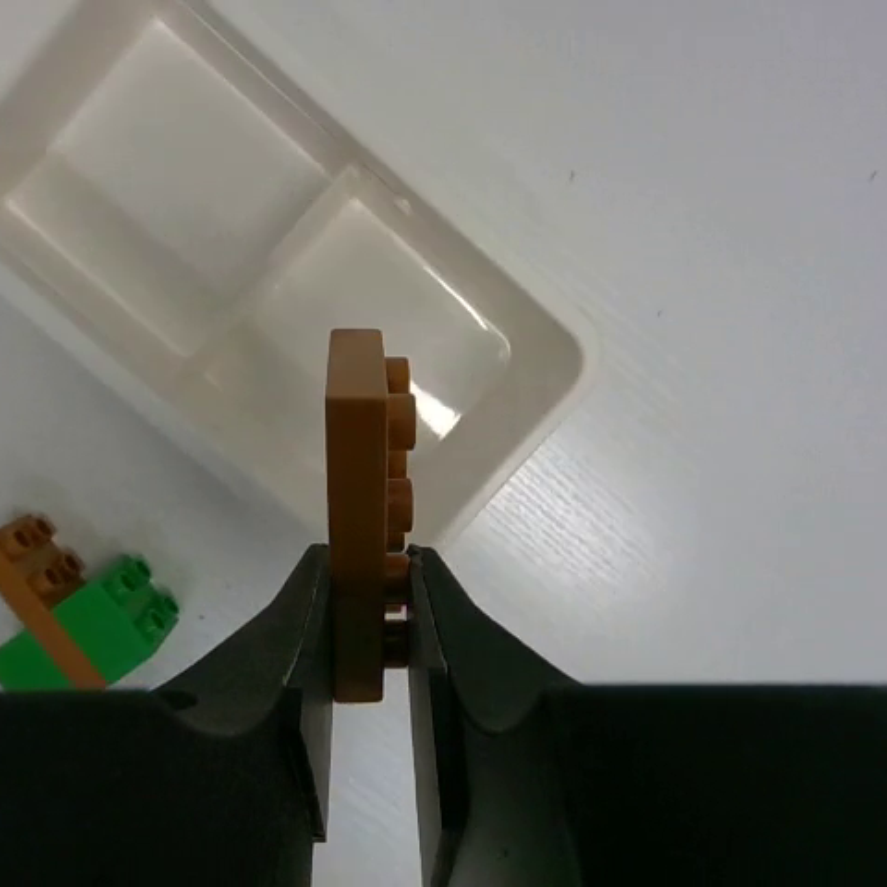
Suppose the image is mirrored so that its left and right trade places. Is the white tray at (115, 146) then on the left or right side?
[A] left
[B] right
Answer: [B]
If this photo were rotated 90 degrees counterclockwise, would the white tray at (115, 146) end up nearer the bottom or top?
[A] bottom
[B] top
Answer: [A]
